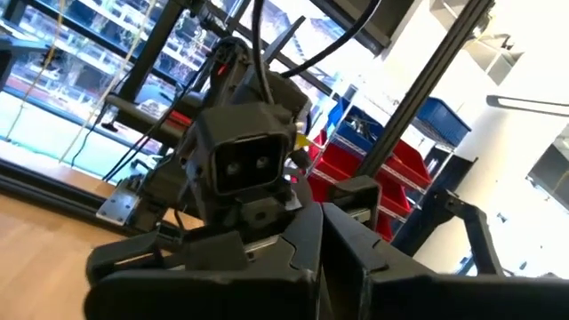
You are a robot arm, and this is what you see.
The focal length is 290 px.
* **point (265, 244) behind point (269, 255) (depth):** 0.119m
* **point (347, 138) camera distance:** 2.091m
* **closer one (point (552, 172), point (252, 244)):** point (252, 244)
* **range to point (286, 181):** 0.196m
* **point (180, 174) camera range:** 0.529m
* **point-to-point distance point (347, 138)–point (265, 244):** 1.974m
* **Euclidean point (269, 255)–point (286, 181):** 0.133m
